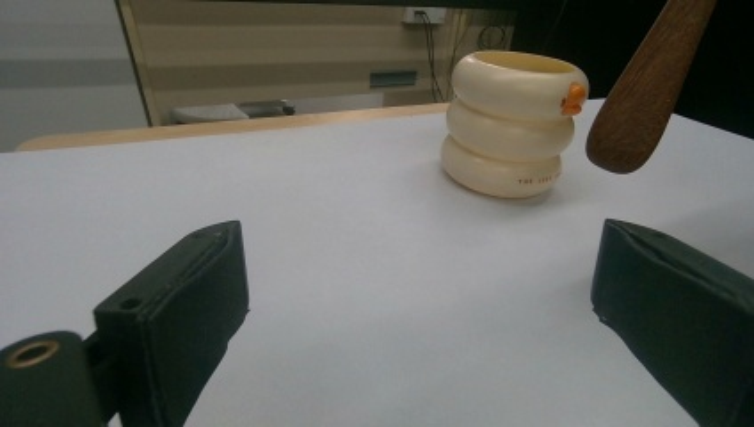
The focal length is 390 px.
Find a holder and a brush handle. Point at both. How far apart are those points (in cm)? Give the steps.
Holder: pixel (514, 125), depth ≈ 28.0 cm
Brush handle: pixel (642, 88), depth ≈ 17.8 cm
Gap in the image plane ≈ 2.4 cm
Depth gap = 28.0 - 17.8 = 10.2 cm
Distance = √(gap in the image plane² + depth gap²) = √(2.4² + 10.2²) = 10.5 cm
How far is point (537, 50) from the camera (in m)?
1.384
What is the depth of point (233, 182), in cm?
30.7
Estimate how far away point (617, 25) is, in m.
1.047
